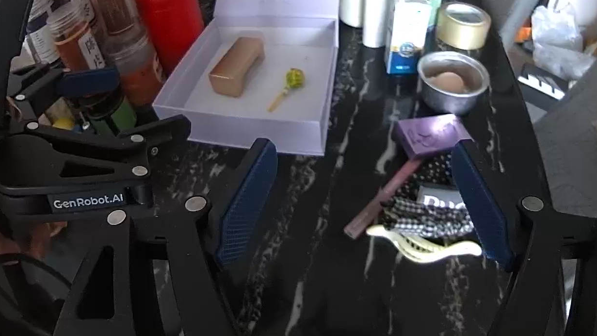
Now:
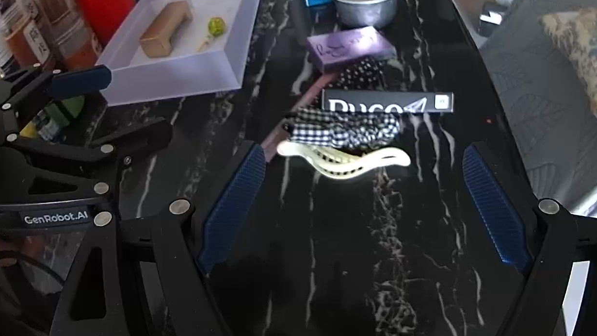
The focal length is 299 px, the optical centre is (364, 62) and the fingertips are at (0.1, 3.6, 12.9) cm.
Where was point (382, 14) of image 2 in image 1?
[466, 105]
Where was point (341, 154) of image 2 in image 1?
[427, 242]
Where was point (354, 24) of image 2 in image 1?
[438, 109]
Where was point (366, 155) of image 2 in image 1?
[448, 245]
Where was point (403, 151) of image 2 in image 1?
[478, 245]
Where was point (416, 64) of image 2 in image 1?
[488, 158]
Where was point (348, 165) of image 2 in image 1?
[431, 252]
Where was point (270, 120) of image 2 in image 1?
[358, 198]
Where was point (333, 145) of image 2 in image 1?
[422, 235]
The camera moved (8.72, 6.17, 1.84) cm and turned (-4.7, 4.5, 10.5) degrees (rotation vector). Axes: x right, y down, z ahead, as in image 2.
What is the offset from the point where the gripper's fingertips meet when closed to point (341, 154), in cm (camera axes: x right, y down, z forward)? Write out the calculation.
Same point in image 1: (427, 242)
Lens distortion: too large to triangulate
Depth by eye ≈ 24.1 cm
Right of the camera ≈ -1.9 cm
Down from the camera ≈ 7.7 cm
Offset = (right, down, depth) − fingertips = (-1.9, 7.7, 24.1) − (0.1, 3.6, 12.9) = (-2.0, 4.1, 11.2) cm
Between the fingers? no
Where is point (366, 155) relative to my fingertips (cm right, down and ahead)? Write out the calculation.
Same point in image 1: (448, 245)
Lens distortion: too large to triangulate
Depth by eye ≈ 23.8 cm
Right of the camera ≈ 0.2 cm
Down from the camera ≈ 7.7 cm
Offset = (right, down, depth) − fingertips = (0.2, 7.7, 23.8) − (0.1, 3.6, 12.9) = (0.1, 4.1, 10.9) cm
Between the fingers? no
